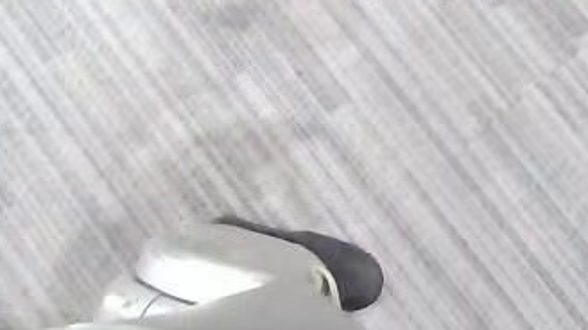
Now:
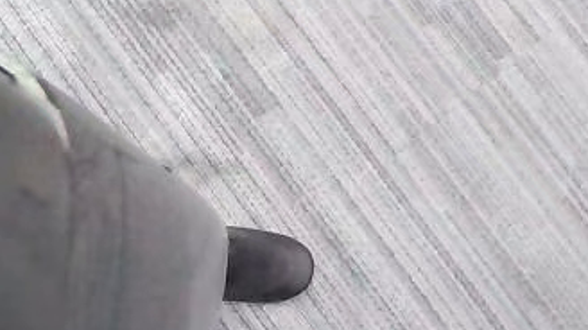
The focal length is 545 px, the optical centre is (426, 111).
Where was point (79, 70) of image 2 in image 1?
[167, 76]
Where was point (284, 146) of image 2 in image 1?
[356, 139]
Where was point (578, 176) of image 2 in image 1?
out of view
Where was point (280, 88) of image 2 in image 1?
[351, 83]
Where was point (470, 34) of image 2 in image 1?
[545, 13]
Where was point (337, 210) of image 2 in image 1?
[411, 201]
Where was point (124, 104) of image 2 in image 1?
[209, 106]
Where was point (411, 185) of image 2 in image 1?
[484, 174]
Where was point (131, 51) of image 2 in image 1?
[212, 54]
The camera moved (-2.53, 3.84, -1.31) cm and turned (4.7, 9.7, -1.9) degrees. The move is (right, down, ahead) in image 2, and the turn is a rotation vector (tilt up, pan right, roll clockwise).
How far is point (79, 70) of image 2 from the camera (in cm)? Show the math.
Match in image 1: (167, 76)
Lens distortion: small
Corrected for the turn = (167, 76) rotated by (-4.7, -9.7, 1.9) degrees = (44, 108)
Shift in y = 108 - 70 = 38 px
Pixels from centre = 108 - 111 = -3 px
Depth = (focal length × move down - pixels from centre × move ahead) / shift = (545 × 3.84 - (-3) × (-1.31)) / 38 = (2092.8 - 3.93) / 38 = 2088.87 / 38 = 55.0 cm
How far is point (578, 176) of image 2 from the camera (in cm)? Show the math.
Match in image 1: out of view, so can't triangulate
Depth ≈ 71.2 cm
